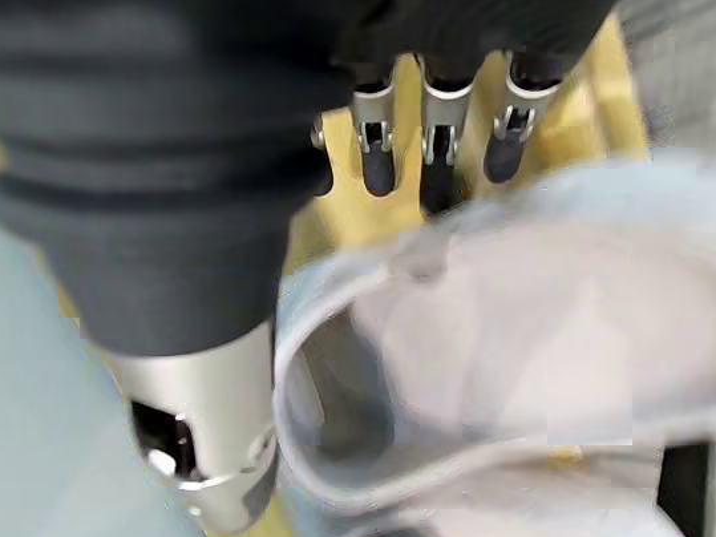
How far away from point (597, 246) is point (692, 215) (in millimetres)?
25

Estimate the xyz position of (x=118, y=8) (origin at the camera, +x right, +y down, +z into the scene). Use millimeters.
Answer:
(-20, -22, 36)

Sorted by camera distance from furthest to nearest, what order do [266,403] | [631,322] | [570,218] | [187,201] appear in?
1. [631,322]
2. [570,218]
3. [266,403]
4. [187,201]

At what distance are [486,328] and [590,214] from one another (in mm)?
55

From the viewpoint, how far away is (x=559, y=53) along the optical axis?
7.0cm

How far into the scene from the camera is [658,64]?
19.14 inches

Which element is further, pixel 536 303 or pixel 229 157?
pixel 536 303

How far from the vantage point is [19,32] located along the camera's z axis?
37mm

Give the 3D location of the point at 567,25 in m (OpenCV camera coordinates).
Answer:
(0.031, -0.036, 0.064)

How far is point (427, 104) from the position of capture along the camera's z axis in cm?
13.8

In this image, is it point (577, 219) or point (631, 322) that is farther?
point (631, 322)

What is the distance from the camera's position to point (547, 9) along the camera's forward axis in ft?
0.20

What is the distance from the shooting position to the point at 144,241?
4.6cm

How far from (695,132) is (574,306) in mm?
497

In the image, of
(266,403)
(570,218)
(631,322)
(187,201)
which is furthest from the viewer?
(631,322)

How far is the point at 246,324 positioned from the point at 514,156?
0.12m

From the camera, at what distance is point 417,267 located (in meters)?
0.12

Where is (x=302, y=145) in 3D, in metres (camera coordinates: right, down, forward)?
(-0.007, -0.016, 0.053)

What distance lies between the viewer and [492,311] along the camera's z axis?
0.497 feet

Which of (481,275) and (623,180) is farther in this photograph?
(481,275)

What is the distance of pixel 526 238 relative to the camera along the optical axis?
13.0 centimetres

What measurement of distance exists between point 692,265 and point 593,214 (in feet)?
0.13

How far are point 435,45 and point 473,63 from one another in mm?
26
